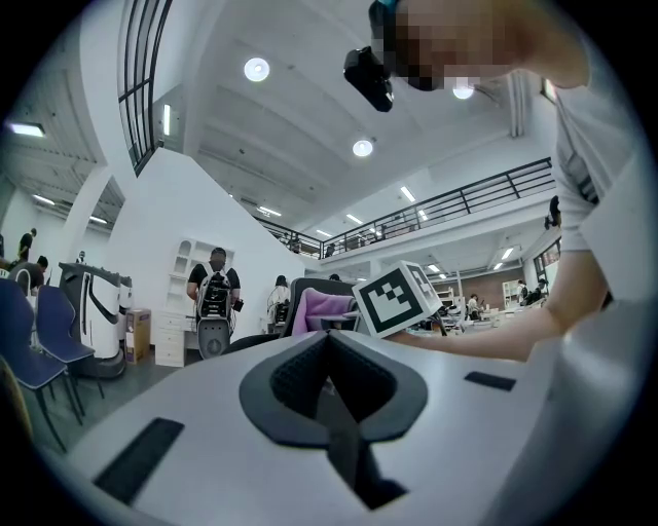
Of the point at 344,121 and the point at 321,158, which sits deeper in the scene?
The point at 321,158
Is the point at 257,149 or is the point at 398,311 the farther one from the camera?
The point at 257,149
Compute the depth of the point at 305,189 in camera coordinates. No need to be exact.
Around 21 ft
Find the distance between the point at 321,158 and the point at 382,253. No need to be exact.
Around 13 ft
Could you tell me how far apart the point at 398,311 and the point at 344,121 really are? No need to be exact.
Around 18 ft
